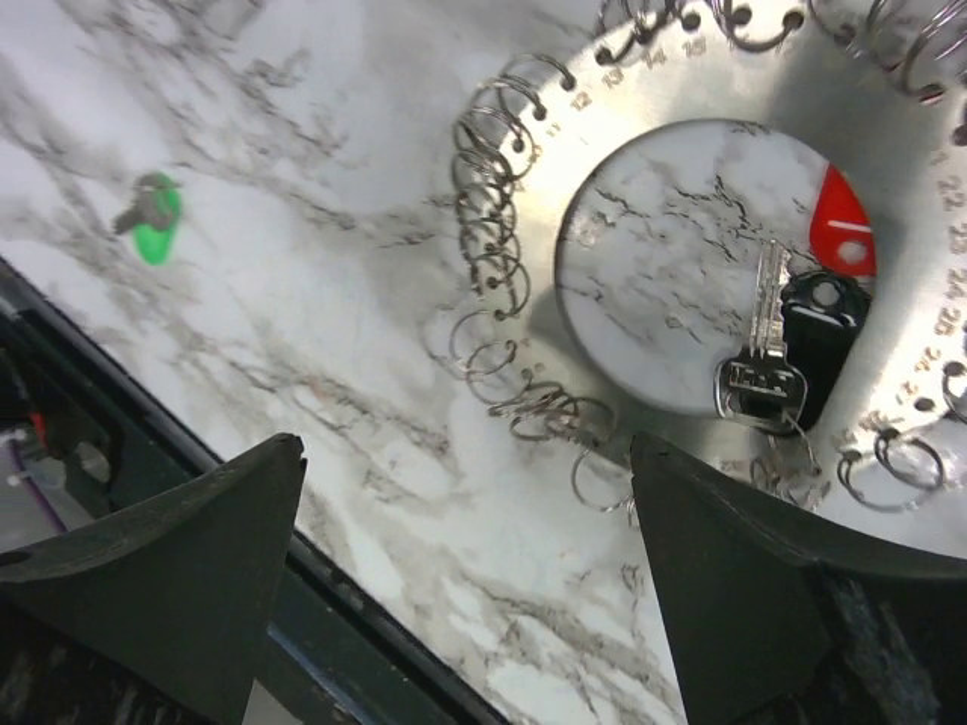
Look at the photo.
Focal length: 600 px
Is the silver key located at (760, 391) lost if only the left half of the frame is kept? Yes
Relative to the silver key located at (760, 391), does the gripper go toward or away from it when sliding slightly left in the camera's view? Away from
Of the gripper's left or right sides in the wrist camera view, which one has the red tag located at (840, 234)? Right
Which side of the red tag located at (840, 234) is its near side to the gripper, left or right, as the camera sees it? Left
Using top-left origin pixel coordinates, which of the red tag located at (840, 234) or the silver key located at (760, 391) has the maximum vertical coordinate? The silver key
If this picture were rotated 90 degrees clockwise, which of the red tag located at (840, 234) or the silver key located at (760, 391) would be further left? The silver key
